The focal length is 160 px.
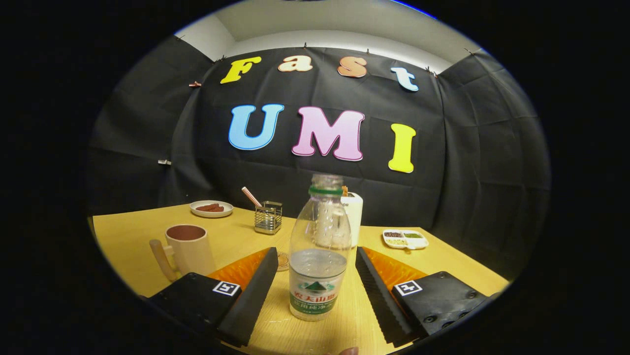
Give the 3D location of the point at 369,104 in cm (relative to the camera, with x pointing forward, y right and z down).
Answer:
(73.1, 26.8, -48.3)

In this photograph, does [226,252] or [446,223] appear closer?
[226,252]

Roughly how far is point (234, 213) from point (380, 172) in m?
0.69

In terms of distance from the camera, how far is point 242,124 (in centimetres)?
74.9

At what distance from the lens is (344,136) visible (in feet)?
2.38

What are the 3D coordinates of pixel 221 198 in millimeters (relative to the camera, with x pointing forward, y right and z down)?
(790, -551, 98)

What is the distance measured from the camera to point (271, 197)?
2.447 feet

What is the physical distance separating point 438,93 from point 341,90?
2.420 feet

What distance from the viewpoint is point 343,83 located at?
73.5cm

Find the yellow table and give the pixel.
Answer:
(128, 247)

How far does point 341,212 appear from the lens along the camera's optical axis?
148 mm

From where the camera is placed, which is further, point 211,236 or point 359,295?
point 211,236

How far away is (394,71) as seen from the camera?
73.1cm

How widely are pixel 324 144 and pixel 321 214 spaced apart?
634 mm

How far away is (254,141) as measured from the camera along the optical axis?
745mm

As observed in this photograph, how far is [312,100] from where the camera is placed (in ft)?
2.41

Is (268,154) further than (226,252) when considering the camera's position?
Yes

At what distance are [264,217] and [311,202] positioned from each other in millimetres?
365
